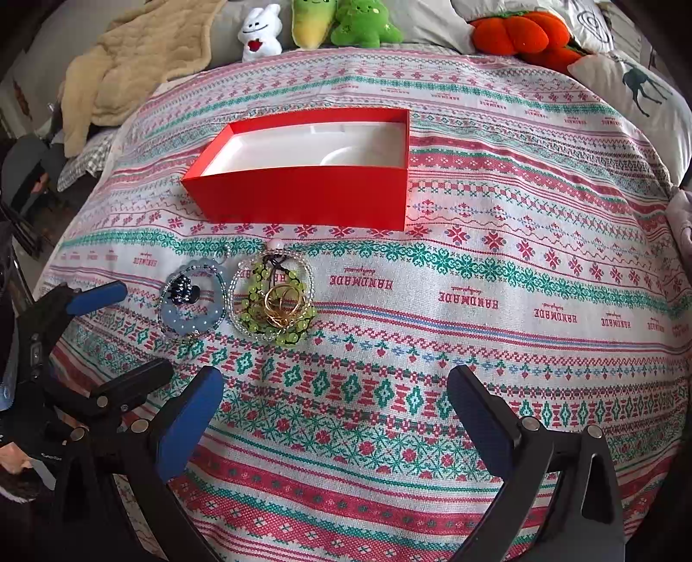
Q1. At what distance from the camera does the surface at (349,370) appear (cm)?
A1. 14.4 cm

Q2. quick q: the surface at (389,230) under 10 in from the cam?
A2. yep

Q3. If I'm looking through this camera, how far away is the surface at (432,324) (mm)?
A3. 153 mm

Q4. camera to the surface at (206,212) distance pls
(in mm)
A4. 213 mm

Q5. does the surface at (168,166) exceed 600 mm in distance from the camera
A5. nope

